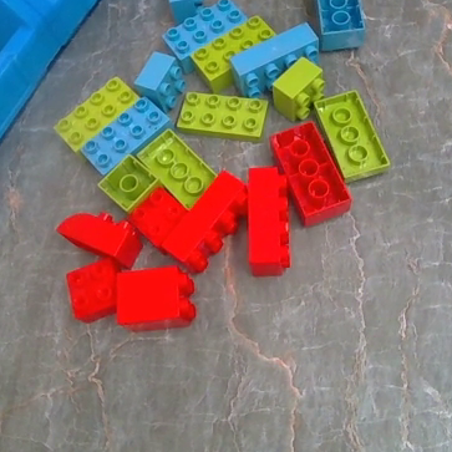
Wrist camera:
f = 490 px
**To wedge a folded napkin into the gap between the small red studded plastic brick at (95, 234) and the red lego at (319, 191), which side of the red lego at (319, 191) should it go against, from the camera's view: left or right? Format: JSON**
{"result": "left"}

**Which side should I shove the red lego at (319, 191) from, right or left, so it slides out of the frame across the closer side edge? Format: JSON**
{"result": "left"}

**Suppose the small red studded plastic brick at (95, 234) stays put and the gripper edges left from the camera's view. Does the gap between them shrink? Format: JSON**
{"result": "yes"}

